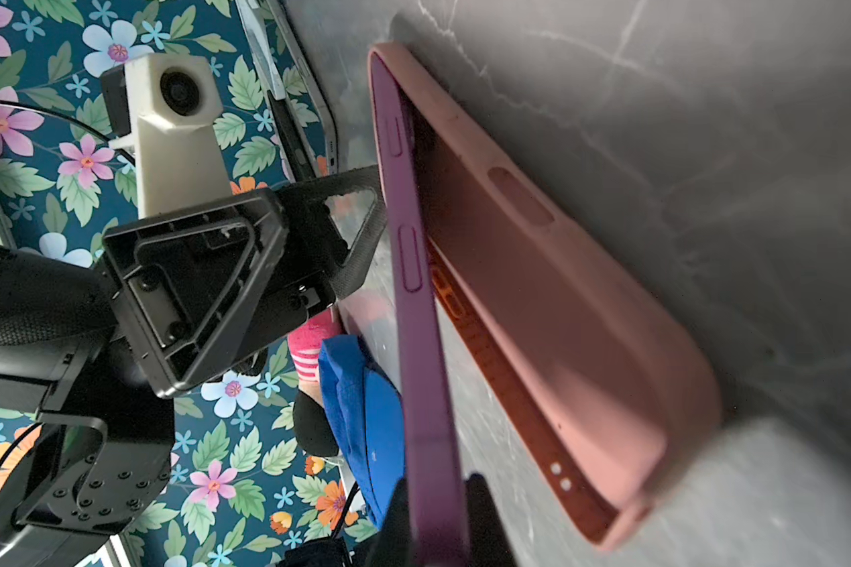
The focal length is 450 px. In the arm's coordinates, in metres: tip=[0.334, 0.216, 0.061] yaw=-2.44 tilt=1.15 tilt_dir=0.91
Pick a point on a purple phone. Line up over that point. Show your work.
Purple phone: pixel (433, 469)
Where the gripper would land: (568, 426)
Error right in the image ~ 0.007 m (measured in the arm's xy plane; from this camera angle, the point appears left of the landing spot)
Error up in the image ~ 0.025 m (measured in the arm's xy plane; from this camera angle, the point appears below the landing spot)
Image right, in the arm's axes = (cos(yaw), sin(yaw)) = (cos(-2.44), sin(-2.44)) = (-0.764, -0.645)
Image up, in the arm's axes = (-sin(yaw), cos(yaw)) = (0.645, -0.764)
Move = error right * image right + error up * image up = 0.007 * (-0.764, -0.645) + 0.025 * (0.645, -0.764) = (0.011, -0.024) m
Goal = tip + move = (0.334, 0.216) + (0.011, -0.024) = (0.345, 0.192) m
Length of the move = sqrt(0.011**2 + (-0.024)**2) = 0.026 m
Lined up before moving (within 0.02 m)? 0.026 >= 0.02, so no
